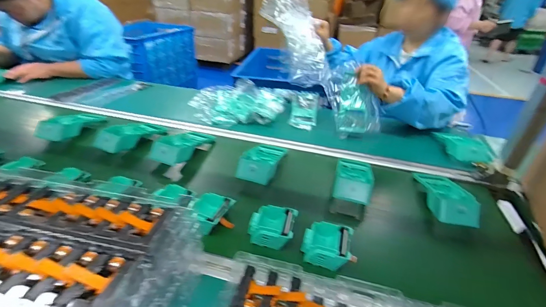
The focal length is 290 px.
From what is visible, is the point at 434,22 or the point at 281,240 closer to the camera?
the point at 281,240

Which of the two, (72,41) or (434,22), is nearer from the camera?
(434,22)

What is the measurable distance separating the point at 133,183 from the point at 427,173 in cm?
73.6

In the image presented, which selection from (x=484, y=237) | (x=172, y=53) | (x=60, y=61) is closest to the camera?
(x=484, y=237)

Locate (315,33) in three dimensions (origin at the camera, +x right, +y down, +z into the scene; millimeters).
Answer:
(156, -442, 1058)

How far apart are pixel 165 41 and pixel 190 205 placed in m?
2.02

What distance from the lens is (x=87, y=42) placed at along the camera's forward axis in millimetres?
1229

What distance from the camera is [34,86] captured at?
115.1 centimetres

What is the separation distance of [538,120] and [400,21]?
652 mm

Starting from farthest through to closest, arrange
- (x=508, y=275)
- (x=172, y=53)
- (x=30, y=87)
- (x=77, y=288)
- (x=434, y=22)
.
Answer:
(x=172, y=53) > (x=30, y=87) > (x=434, y=22) > (x=508, y=275) > (x=77, y=288)

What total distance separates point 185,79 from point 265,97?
1668 millimetres

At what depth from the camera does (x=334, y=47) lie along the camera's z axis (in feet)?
4.09

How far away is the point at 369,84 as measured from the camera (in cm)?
92.5

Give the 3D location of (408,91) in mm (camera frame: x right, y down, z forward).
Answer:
(429, -194, 904)

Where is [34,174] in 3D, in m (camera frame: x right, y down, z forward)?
(-0.525, 0.047, 0.630)

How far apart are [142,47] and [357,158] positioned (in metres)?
1.77

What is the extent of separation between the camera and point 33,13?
1.21m

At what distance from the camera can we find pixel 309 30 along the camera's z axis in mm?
1033

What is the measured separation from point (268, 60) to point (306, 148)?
1.27 metres

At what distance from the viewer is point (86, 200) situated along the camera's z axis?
399 millimetres

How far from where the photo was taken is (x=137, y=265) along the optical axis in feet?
1.02

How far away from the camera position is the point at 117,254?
325 millimetres

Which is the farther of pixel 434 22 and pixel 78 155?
pixel 434 22
